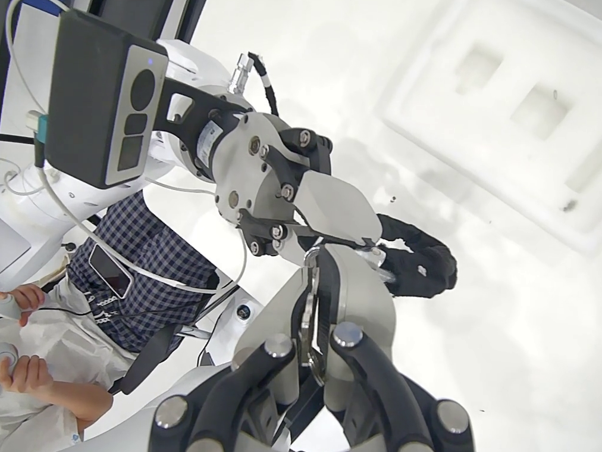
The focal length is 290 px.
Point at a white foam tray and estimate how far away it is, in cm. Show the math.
Pixel: (544, 124)
Endpoints: (489, 191), (601, 22)
Size in the image = √((601 - 489)² + (191 - 22)²) = 203 px
Real size ≈ 21.8 cm
Distance = focal length · real size / size in the image = 290 · 21.8 / 203 = 31.1 cm
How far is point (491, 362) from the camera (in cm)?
41.5
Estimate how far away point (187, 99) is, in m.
0.200
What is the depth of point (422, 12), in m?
0.357
